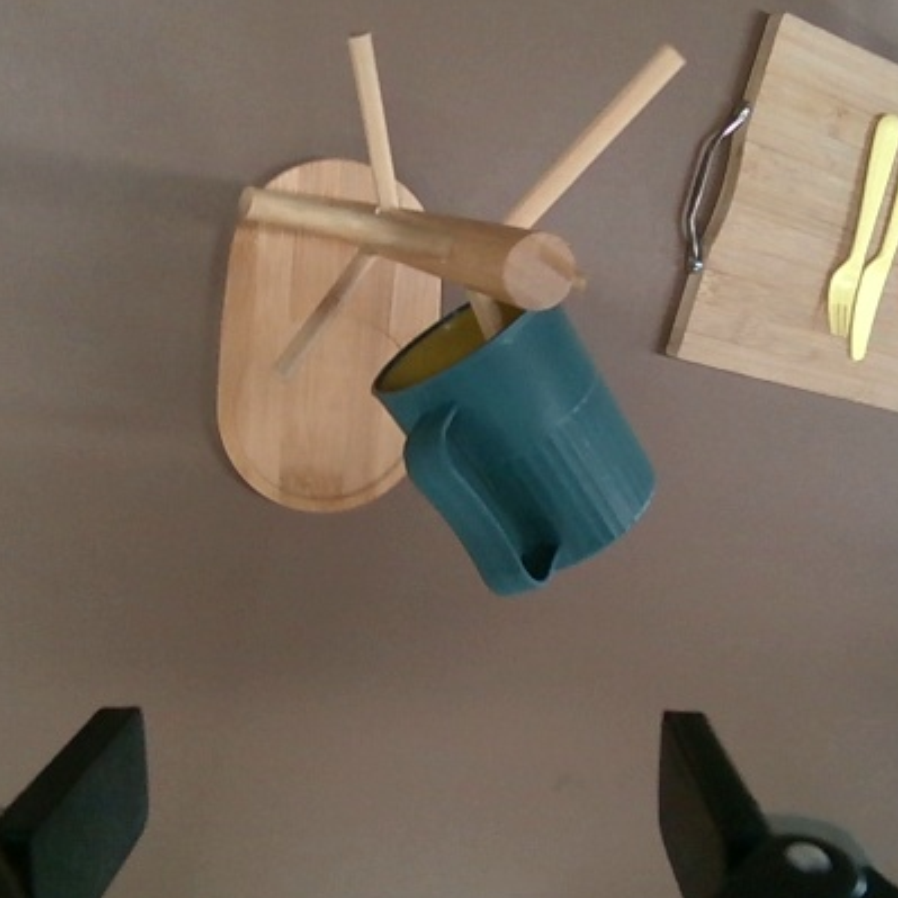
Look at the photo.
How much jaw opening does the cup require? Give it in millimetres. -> 80 mm
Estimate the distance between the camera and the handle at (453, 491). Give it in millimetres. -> 311 mm
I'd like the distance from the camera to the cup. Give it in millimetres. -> 315 mm
